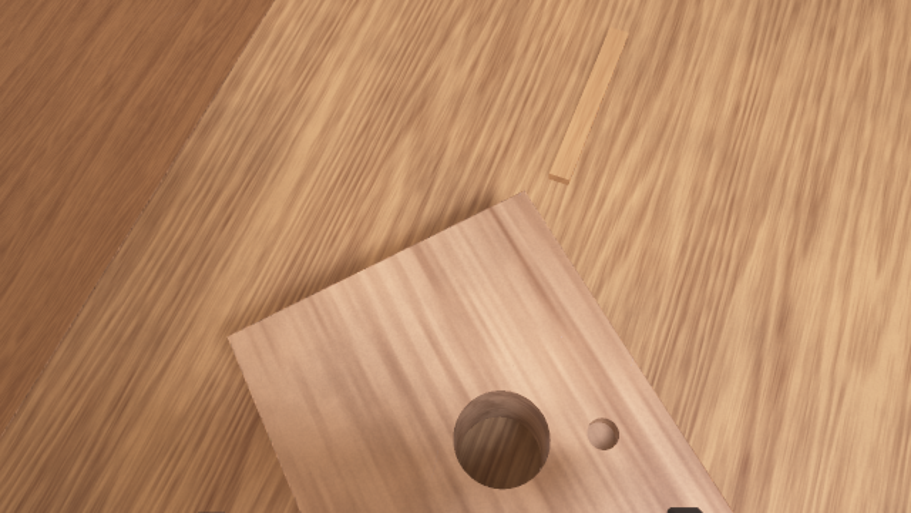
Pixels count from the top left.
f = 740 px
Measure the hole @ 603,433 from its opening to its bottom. roughly 0.7 cm
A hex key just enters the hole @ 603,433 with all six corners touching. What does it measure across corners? roughly 1.0 cm
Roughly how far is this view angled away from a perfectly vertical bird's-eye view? roughly 24 deg
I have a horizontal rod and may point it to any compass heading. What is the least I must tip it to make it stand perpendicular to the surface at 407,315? roughly 90 deg
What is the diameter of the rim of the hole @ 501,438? roughly 3.1 cm
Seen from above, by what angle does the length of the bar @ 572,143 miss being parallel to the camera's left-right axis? roughly 67 deg
